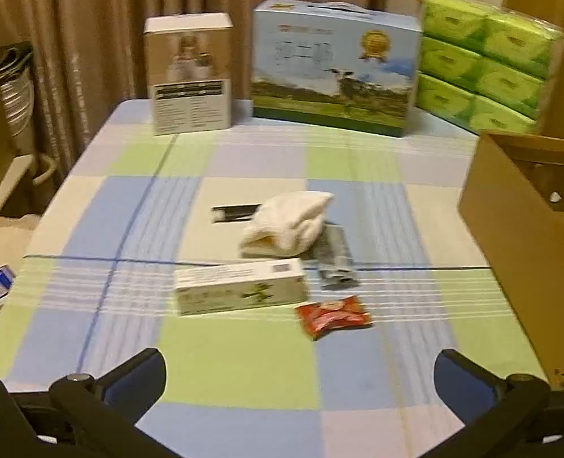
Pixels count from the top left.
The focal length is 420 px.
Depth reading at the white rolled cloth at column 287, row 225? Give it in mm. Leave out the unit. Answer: 447
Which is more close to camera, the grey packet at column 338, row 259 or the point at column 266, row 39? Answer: grey packet at column 338, row 259
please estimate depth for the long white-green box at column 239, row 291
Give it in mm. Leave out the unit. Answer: 408
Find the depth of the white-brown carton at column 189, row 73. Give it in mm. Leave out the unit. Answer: 637
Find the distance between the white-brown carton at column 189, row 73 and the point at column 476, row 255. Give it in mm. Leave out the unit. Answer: 507
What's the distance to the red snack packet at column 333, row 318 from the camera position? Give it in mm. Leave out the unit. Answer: 396
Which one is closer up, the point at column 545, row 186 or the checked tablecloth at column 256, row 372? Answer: checked tablecloth at column 256, row 372
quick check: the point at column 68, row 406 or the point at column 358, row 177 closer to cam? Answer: point at column 68, row 406
